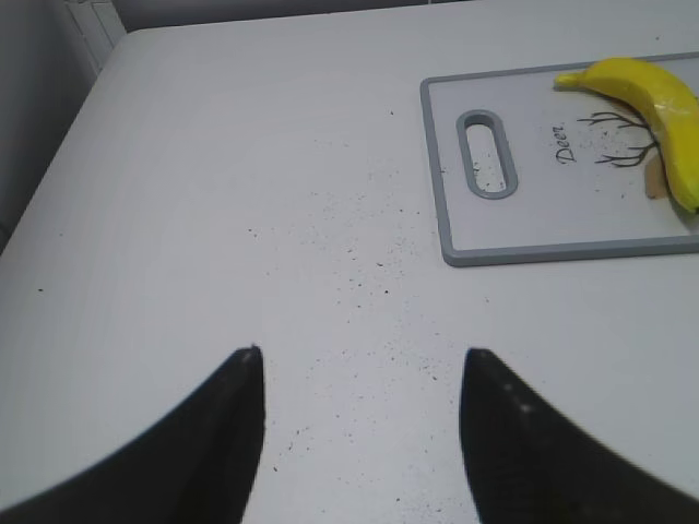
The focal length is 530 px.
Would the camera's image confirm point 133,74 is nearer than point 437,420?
No

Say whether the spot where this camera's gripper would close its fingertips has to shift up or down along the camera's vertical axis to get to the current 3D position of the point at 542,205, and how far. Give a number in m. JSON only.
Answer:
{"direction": "up", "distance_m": 0.063}

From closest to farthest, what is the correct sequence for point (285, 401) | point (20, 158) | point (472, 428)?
point (472, 428) → point (285, 401) → point (20, 158)

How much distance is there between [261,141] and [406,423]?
11.71 inches

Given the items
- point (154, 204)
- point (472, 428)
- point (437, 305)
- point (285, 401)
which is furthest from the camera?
point (154, 204)

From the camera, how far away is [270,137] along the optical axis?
1.674ft

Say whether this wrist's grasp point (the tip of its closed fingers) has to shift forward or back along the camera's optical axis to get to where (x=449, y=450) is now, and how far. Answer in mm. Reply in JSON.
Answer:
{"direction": "forward", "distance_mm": 199}

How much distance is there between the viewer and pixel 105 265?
1.417ft

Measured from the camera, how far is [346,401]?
1.127 feet

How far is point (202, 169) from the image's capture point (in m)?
0.491

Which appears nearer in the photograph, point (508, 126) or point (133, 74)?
point (508, 126)

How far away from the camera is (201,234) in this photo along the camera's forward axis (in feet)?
1.454

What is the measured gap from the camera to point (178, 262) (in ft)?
1.401

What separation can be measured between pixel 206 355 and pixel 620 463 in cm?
33.2

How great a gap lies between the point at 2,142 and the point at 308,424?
1.351 feet

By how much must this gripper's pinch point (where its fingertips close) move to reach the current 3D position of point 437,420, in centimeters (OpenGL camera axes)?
(5.0, -7.5, -21.0)

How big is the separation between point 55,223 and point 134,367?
17.6 cm

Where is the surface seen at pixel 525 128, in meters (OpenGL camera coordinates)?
(0.152, 0.103, -0.471)

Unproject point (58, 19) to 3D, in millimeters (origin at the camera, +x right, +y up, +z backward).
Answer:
(-346, 267, -637)

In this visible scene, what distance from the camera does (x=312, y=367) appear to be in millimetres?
360

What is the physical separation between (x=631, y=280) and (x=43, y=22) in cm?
64.5

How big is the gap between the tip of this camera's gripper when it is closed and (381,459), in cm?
22.1

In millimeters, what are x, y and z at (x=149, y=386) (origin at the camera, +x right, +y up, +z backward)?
(-137, -95, -363)

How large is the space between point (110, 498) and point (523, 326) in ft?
1.090

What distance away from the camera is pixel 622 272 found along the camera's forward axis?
381 mm

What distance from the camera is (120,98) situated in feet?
1.880

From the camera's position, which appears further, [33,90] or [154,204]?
[33,90]
